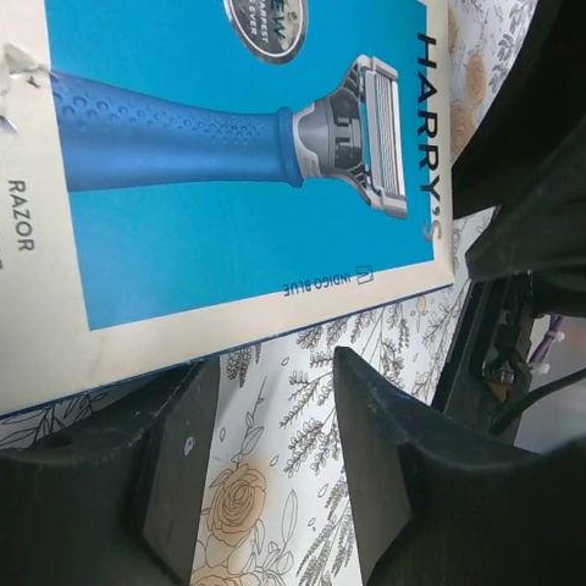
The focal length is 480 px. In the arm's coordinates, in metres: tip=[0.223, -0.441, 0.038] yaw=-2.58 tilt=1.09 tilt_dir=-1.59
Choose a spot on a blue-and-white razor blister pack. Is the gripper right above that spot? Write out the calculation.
Blue-and-white razor blister pack: pixel (145, 186)
Going straight down, the gripper lands at: (236, 349)
Offset right in the picture ≈ -0.057 m
Offset up in the picture ≈ 0.042 m
Picture right, in the arm's axes = (cos(yaw), sin(yaw)) = (cos(-2.58), sin(-2.58)) = (-0.846, -0.533)
Picture up, in the arm's axes = (-sin(yaw), cos(yaw)) = (0.533, -0.846)
Move = offset right × picture right + offset up × picture up = -0.057 × (-0.846, -0.533) + 0.042 × (0.533, -0.846) = (0.071, -0.005) m
Target = tip + move = (0.223, -0.441) + (0.071, -0.005) = (0.294, -0.446) m
Length of the move = √(0.071² + (-0.005)²) = 0.071 m
Lined up (within 0.02 m)? 0.071 ≥ 0.02, so no
